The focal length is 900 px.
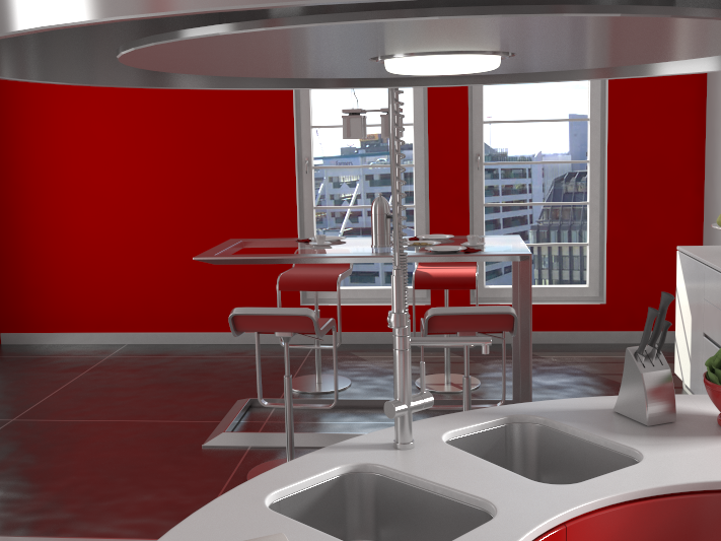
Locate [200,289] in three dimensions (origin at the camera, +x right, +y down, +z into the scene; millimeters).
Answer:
(-1248, 149, 7001)

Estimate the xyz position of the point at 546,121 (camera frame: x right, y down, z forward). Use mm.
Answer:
(1378, -1108, 6667)

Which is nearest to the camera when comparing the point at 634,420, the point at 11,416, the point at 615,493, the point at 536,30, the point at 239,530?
the point at 536,30

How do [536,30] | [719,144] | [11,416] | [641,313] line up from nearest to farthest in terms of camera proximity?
[536,30] < [11,416] < [719,144] < [641,313]

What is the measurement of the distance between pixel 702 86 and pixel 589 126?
817mm

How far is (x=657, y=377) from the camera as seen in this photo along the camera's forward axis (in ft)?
7.25

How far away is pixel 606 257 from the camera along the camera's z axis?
6.66 metres

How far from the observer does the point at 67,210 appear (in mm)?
7011

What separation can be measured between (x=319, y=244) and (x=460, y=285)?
3.39 feet

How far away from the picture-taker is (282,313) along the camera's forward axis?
3.92 meters

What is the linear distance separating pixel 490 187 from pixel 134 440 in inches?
130

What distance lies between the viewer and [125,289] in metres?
7.06

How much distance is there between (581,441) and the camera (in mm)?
2182

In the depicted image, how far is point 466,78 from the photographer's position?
3.05ft

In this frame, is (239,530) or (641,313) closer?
(239,530)

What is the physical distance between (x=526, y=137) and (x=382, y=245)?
238cm

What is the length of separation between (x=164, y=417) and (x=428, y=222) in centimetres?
263

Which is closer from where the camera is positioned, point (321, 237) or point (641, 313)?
point (321, 237)

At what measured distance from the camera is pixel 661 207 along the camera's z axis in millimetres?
6565

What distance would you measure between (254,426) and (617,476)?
336 centimetres

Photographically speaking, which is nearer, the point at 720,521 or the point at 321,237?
the point at 720,521

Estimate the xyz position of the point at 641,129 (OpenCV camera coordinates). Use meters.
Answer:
(2.03, -1.02, 6.49)

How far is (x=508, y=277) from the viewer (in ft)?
22.6
